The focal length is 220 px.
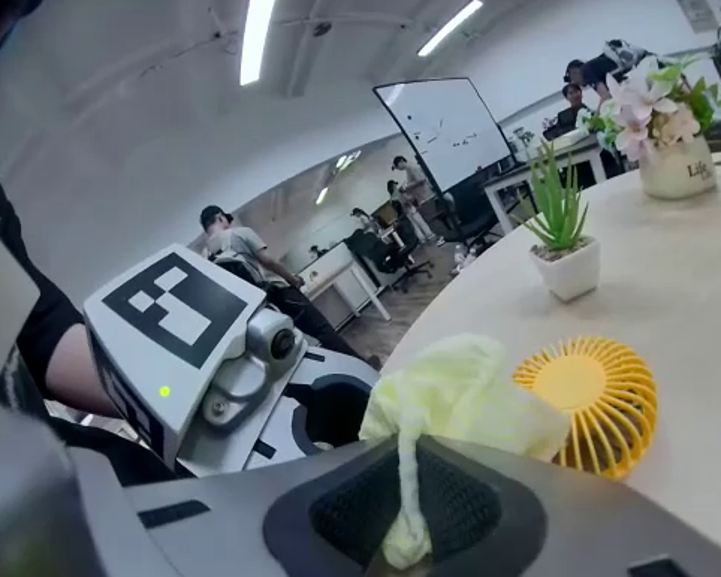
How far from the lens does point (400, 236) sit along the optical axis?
3.809 metres

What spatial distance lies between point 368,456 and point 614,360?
15.4 cm

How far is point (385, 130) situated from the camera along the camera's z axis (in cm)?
410.1

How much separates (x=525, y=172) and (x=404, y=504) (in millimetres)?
1693

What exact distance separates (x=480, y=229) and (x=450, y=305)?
6.086ft

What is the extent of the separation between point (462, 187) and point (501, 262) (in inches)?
70.83

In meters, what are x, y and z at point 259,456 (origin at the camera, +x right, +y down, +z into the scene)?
(-0.050, 0.074, 0.086)

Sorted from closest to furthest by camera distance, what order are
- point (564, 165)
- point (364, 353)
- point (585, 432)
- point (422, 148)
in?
point (585, 432) → point (564, 165) → point (422, 148) → point (364, 353)

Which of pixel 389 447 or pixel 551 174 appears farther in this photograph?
pixel 551 174

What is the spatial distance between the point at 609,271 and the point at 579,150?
4.401 ft

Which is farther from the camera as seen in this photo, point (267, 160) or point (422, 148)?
point (267, 160)

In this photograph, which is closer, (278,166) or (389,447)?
(389,447)

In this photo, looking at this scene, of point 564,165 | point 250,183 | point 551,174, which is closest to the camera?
point 551,174

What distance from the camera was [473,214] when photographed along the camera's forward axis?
1.878 m

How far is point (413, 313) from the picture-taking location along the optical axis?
7.737 feet

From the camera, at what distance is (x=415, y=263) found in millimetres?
3667

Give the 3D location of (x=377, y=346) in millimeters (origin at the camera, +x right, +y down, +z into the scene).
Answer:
(165, 583, 2253)

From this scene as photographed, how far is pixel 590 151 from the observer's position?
2.477 ft

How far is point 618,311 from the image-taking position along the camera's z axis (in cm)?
10.6

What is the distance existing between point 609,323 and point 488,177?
219.6 centimetres

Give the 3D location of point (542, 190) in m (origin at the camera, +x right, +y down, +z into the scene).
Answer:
(0.152, -0.093, 0.155)

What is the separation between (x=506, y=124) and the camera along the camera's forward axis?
3175 millimetres

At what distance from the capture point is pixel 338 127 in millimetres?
3763
